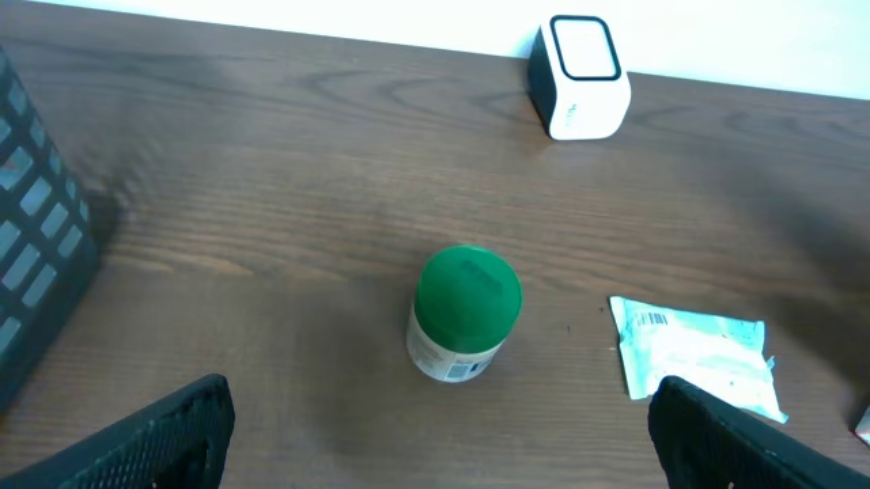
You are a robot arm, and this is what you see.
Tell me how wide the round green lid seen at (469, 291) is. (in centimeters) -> Approximately 6.3 cm
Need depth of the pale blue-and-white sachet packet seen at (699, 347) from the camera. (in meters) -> Approximately 0.345 m
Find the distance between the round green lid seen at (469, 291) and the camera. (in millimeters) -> Approximately 270 mm
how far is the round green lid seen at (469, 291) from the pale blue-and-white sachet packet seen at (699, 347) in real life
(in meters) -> Approximately 0.207 m
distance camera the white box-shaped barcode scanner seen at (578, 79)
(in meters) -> Approximately 0.458 m
